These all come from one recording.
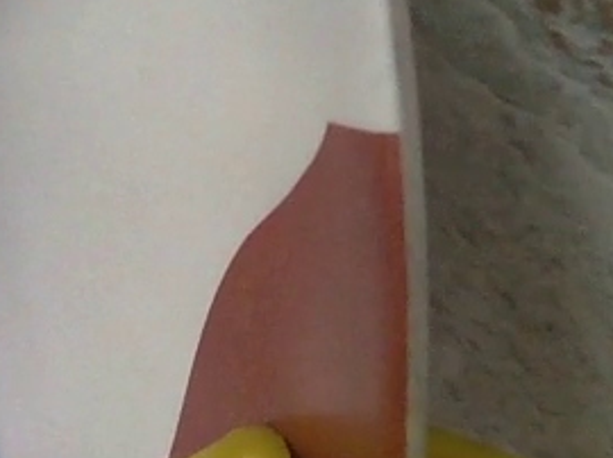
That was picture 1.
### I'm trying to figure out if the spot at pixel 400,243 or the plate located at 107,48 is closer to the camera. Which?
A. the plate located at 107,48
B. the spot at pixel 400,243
B

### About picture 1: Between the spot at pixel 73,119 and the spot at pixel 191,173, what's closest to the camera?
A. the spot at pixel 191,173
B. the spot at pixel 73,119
A

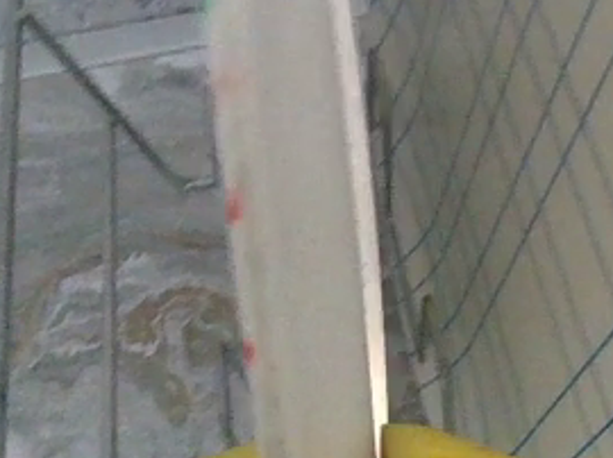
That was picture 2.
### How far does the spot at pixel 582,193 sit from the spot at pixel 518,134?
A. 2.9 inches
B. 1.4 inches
B

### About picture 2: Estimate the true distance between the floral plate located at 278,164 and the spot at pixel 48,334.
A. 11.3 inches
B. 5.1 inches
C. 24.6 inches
A

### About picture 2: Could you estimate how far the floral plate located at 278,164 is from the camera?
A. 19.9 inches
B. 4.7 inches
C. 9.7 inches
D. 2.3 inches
D

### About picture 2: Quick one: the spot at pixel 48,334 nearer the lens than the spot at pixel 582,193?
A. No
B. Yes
A

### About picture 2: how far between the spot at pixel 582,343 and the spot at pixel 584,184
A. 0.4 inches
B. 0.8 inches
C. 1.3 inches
C

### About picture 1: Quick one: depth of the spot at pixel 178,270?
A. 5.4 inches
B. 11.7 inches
A

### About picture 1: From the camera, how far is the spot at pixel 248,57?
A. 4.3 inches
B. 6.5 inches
A

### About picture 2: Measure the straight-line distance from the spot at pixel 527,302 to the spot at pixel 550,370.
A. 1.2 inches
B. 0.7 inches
B

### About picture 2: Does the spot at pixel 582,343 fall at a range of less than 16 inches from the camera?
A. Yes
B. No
A

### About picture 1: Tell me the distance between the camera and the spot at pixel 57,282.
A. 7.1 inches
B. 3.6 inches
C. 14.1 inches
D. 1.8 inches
A

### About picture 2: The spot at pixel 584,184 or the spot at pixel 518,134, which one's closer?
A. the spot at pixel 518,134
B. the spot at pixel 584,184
B

